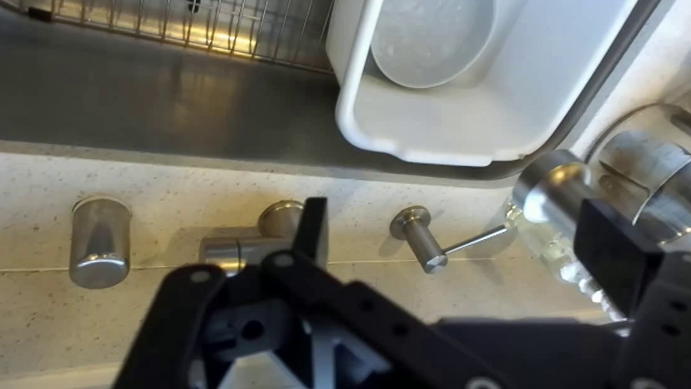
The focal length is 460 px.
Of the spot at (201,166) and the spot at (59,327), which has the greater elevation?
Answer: spot at (59,327)
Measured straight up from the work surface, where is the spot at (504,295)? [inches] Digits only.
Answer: 2.6
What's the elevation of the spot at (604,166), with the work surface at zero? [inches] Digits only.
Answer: 1.0
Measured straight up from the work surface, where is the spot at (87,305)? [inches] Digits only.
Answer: 1.7
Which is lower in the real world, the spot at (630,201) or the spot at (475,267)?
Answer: spot at (475,267)
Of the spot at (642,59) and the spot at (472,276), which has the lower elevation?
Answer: spot at (642,59)
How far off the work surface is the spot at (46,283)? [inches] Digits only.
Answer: 0.7
